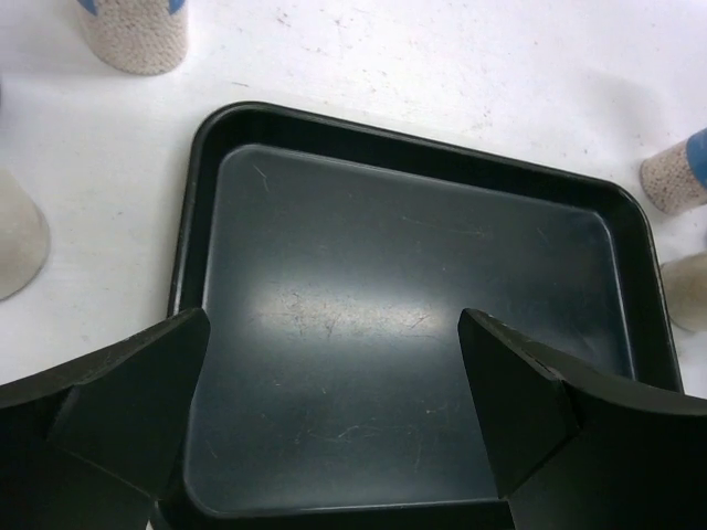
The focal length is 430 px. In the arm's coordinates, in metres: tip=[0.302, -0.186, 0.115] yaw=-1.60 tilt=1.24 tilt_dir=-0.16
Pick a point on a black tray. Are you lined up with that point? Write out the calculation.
Black tray: pixel (339, 242)
Going straight down, the gripper lands at: (274, 357)
Gap right in the picture ≈ 0.037 m
Gap up in the picture ≈ 0.073 m
Picture right, in the arm's axes = (cos(yaw), sin(yaw)) = (cos(-1.60), sin(-1.60)) = (-0.029, -1.000)
Picture up, in the arm's axes = (-sin(yaw), cos(yaw)) = (1.000, -0.029)
Move = gap right × picture right + gap up × picture up = 0.037 × (-0.029, -1.000) + 0.073 × (1.000, -0.029) = (0.072, -0.039) m
Goal = tip + move = (0.302, -0.186) + (0.072, -0.039) = (0.374, -0.225) m
Distance to move = √(0.072² + (-0.039)²) = 0.082 m
Lined up (within 0.02 m)? 0.082 ≥ 0.02, so no
